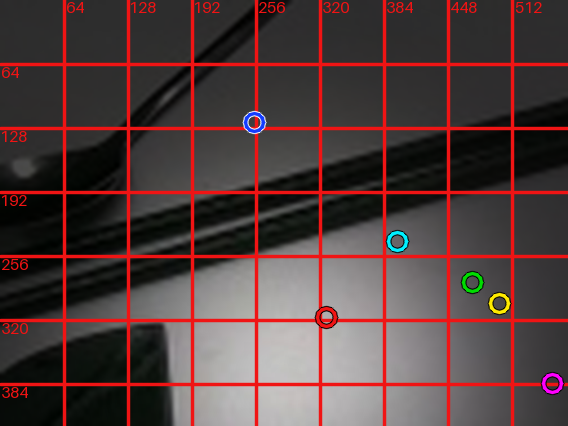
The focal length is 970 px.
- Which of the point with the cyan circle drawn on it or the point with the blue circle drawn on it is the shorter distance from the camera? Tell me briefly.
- The point with the cyan circle drawn on it is nearer.
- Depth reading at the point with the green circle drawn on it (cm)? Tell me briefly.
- Depth: 18.4 cm.
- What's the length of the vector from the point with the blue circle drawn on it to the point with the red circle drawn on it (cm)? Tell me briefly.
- Approximately 6.5 cm.
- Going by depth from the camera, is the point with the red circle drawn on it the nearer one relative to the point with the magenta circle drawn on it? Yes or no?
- No
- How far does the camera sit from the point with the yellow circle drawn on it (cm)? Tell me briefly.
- Close to 17.8 cm.
